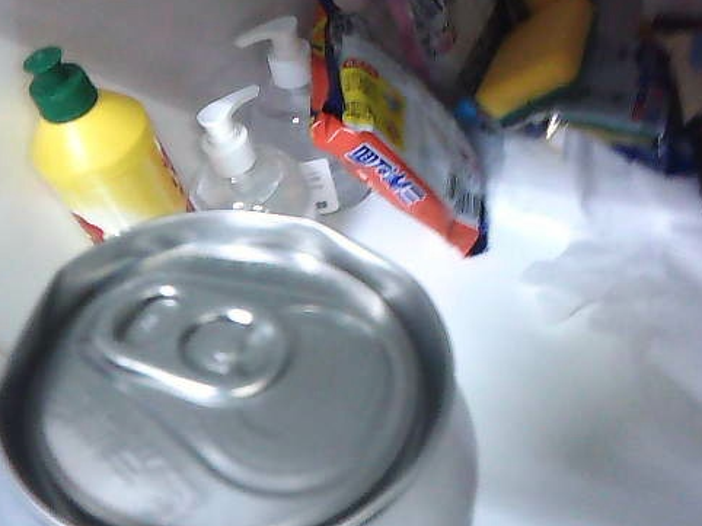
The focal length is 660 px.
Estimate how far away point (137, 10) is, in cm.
38.5
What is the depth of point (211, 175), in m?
0.428
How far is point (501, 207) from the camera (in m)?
0.498
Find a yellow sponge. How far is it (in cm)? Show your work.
Pixel: (538, 60)
Endpoints: (478, 100), (590, 22)
Size in pixels = √((590 - 478)² + (100 - 22)²) = 136 px
Real size ≈ 10.2 cm
Depth = focal length · real size / size in pixels = 660 · 10.2 / 136 = 49.5 cm
